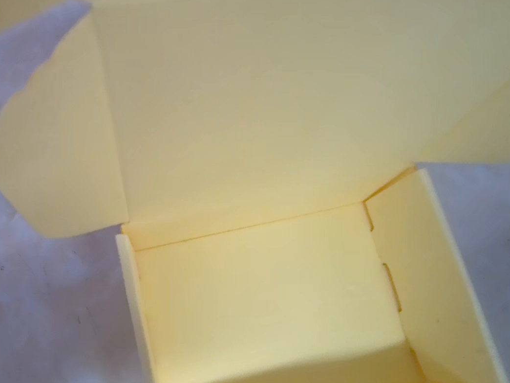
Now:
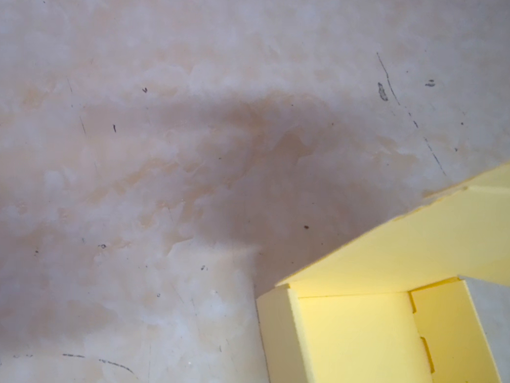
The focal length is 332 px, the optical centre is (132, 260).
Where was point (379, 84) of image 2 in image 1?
out of view
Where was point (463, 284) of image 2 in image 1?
[421, 175]
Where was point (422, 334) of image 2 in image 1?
[383, 259]
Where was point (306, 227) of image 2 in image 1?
hidden
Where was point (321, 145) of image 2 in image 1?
hidden
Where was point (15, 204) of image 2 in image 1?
out of view
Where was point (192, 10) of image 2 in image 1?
out of view
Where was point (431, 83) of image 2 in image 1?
out of view
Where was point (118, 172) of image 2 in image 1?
out of view
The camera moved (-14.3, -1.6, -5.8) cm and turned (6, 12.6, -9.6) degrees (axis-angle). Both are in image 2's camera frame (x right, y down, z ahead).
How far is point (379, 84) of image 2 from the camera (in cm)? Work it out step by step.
Match in image 1: out of view, so can't triangulate
Depth ≈ 35.2 cm
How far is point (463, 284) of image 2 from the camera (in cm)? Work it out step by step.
Match in image 1: (421, 175)
Lens distortion: small, but non-square pixels can throw off triangulation
Depth ≈ 24.6 cm
